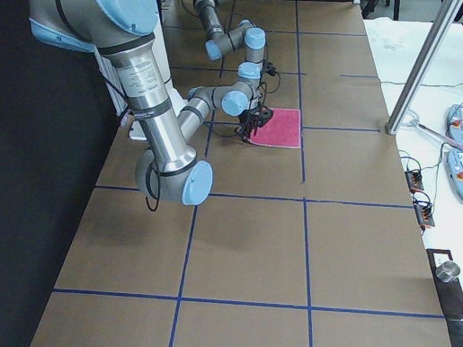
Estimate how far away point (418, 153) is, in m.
1.515
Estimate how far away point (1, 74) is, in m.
0.847
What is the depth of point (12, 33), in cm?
86.2
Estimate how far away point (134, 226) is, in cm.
116.4
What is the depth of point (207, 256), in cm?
110.3
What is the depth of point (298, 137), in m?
1.422
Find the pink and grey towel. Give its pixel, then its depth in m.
(282, 129), 1.448 m
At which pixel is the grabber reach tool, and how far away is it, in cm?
(410, 119), 163.1 cm
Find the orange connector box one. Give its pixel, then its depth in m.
(414, 179), 1.374 m
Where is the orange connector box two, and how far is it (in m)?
(422, 209), 1.290 m
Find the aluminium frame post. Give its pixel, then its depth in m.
(408, 93), 1.264 m
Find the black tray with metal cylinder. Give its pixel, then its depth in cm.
(451, 294), 106.7 cm
